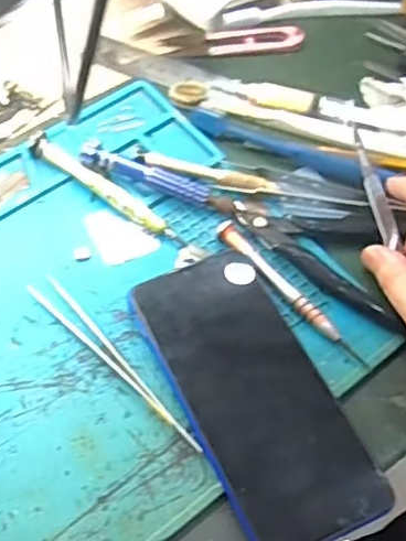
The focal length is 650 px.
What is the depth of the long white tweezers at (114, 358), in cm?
35.9
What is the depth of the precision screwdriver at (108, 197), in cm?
40.1
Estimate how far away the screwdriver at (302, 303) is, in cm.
37.7
